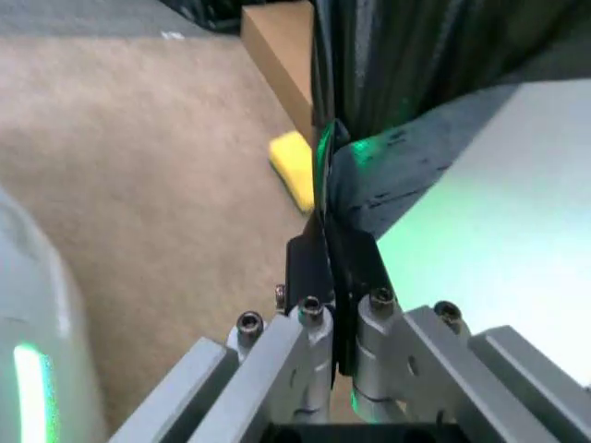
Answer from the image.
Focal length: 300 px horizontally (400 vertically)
Operator: How far away does the surface at (158, 240) sit from the point where this was shot in cm?
Robot: about 40.8 cm
Operator: How far away does the surface at (252, 107) sit from the point where this was shot in cm?
Robot: about 57.7 cm
Operator: How far away does the surface at (186, 172) sit from the point where this was shot in cm?
Robot: about 46.8 cm
Operator: How far away does the surface at (176, 221) sit from the point where this was shot in cm?
Robot: about 42.4 cm
Operator: How far away does the surface at (178, 21) sit from the point where this was shot in cm?
Robot: about 63.1 cm
